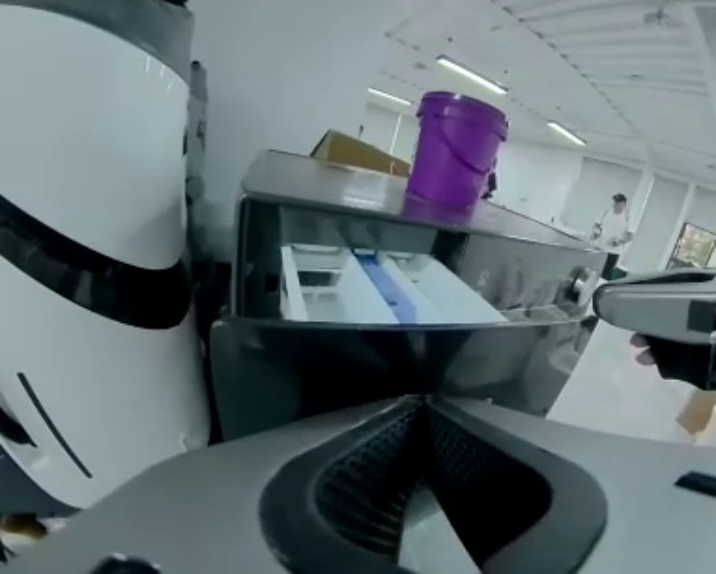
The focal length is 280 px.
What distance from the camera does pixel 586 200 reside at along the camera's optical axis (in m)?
4.33

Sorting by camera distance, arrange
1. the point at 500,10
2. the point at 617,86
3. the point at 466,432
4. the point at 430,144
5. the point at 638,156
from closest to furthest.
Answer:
the point at 466,432, the point at 430,144, the point at 500,10, the point at 617,86, the point at 638,156

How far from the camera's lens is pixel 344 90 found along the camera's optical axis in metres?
1.39

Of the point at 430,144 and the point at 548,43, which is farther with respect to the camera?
the point at 548,43

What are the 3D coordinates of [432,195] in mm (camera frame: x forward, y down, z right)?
(441, -153, 122)

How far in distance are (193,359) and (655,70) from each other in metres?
3.78

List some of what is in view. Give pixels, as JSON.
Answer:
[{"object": "drawer", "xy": [378, 288]}]

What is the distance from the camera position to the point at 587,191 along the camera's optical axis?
168.12 inches

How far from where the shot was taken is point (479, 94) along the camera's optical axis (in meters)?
3.89

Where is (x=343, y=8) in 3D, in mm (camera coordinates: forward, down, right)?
(1105, -1463, -158)

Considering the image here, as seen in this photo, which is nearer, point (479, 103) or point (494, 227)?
point (494, 227)

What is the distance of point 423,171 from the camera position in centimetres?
43.5

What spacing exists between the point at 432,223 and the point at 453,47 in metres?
4.07

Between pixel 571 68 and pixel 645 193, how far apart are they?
128.05 inches

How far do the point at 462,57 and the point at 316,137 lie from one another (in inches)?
122.03

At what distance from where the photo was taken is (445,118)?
0.38m

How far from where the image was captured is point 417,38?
2812mm

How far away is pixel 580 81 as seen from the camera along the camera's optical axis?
2.17m
